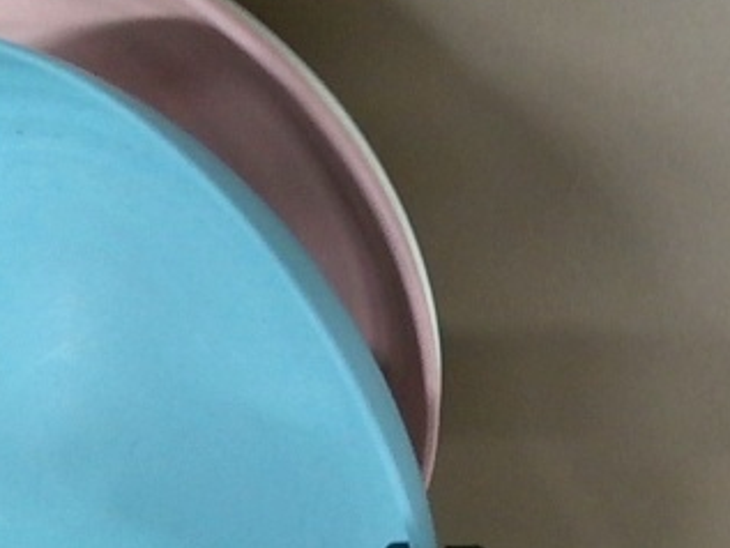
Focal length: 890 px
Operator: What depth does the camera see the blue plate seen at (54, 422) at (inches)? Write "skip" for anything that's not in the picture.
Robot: 8.3 inches
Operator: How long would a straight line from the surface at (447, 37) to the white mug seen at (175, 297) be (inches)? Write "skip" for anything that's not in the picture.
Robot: skip
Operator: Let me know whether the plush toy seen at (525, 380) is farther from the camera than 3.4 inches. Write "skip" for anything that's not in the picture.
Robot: skip
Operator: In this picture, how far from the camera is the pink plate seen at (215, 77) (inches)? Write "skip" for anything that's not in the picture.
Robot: 8.0 inches
